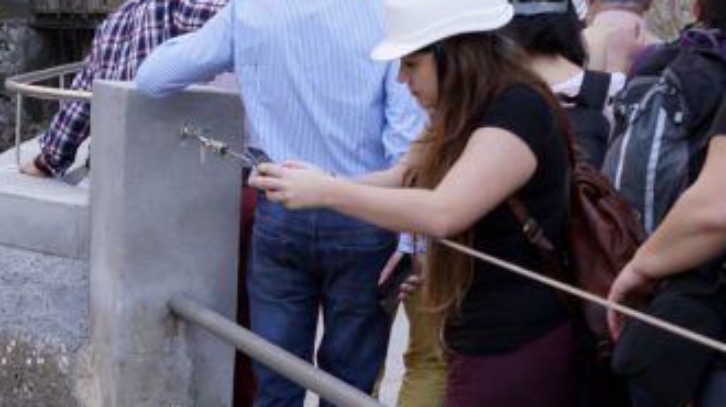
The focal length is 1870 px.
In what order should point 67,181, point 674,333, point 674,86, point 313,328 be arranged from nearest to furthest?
point 674,333 < point 674,86 < point 313,328 < point 67,181

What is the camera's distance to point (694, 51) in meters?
3.76

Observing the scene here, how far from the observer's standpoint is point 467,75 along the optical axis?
3.46m

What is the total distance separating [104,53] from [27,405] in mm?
1007

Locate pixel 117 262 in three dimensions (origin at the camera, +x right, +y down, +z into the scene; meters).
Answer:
(-0.62, 0.15, 4.69)

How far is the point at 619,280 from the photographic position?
323 centimetres

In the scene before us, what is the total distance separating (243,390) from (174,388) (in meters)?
0.38

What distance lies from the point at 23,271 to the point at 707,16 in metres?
2.13

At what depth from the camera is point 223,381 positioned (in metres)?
4.85

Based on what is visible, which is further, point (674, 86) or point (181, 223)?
point (181, 223)

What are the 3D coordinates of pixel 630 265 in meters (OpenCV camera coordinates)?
(0.45, 0.10, 3.18)

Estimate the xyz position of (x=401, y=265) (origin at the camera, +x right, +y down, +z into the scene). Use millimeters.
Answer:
(90, 143, 4375)

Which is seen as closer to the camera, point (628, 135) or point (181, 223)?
point (628, 135)

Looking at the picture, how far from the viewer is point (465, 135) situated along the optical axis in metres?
3.46

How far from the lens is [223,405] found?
486cm

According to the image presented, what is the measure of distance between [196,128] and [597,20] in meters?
1.17

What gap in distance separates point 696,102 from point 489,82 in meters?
0.49

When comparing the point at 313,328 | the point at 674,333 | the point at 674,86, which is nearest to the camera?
the point at 674,333

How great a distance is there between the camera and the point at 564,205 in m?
3.52

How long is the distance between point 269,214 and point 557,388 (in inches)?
40.9

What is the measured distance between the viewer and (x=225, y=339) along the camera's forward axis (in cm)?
438

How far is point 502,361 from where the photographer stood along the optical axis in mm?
3498

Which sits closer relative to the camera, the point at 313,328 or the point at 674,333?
the point at 674,333
